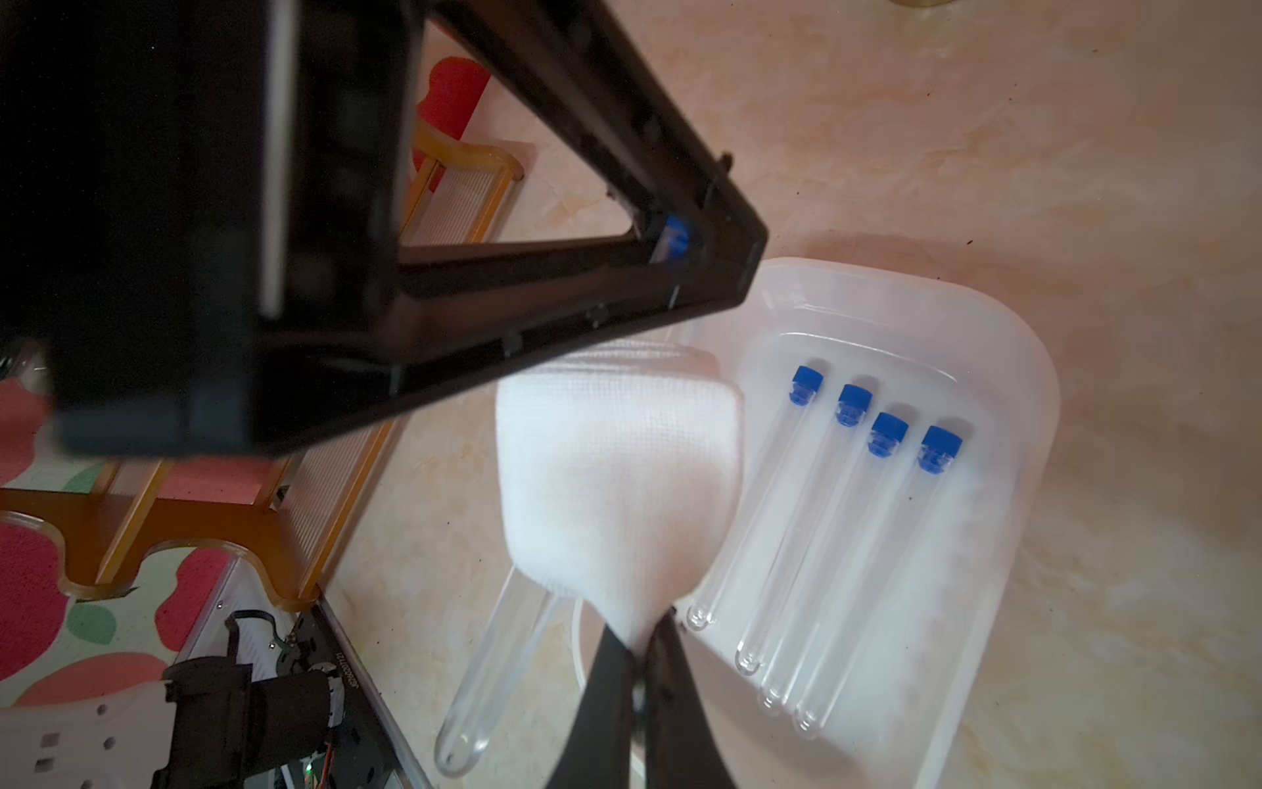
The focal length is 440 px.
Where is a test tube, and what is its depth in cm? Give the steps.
Position in the image: (703, 612)
Opposite edges: (694, 630), (813, 369)
Apparent span = √((813 - 694)² + (630 - 369)²) = 287 px
True span ≈ 16.4 cm
Distance from the camera = focal length × true span / apparent span = 440 × 16.4 / 287 = 25.1 cm
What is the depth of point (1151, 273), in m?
0.210
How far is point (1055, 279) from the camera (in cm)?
22.9
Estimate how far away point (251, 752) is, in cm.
33.4
